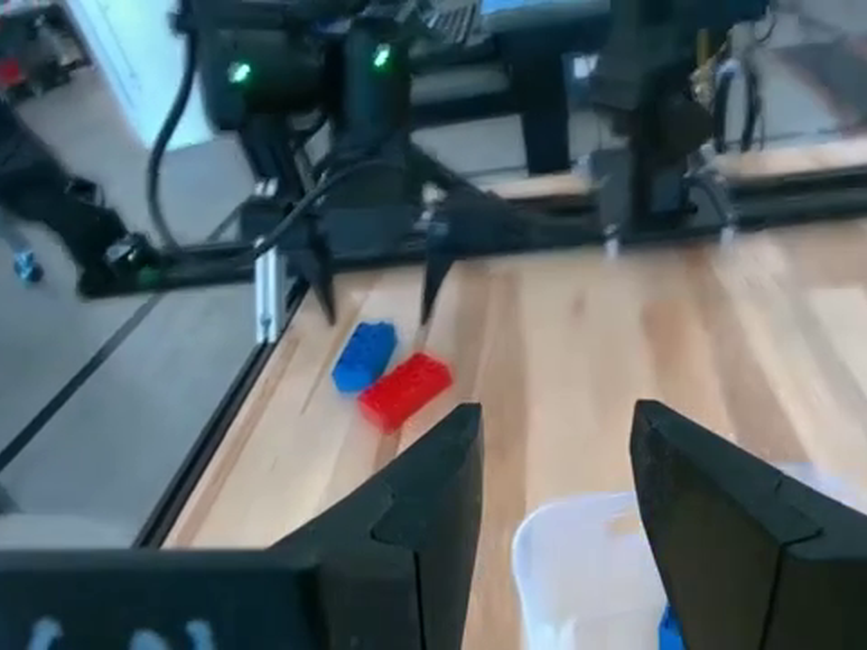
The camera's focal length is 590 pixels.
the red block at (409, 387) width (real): 3.5 cm
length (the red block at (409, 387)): 6.5 cm
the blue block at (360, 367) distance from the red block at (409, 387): 5.0 cm
